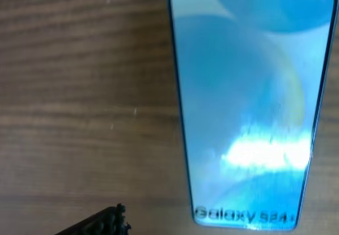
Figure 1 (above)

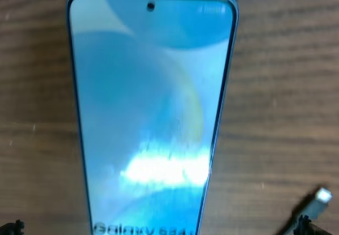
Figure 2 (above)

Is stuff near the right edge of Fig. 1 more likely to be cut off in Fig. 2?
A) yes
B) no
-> B
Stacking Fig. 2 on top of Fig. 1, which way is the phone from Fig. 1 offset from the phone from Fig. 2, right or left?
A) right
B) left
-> A
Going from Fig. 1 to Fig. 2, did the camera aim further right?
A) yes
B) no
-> A
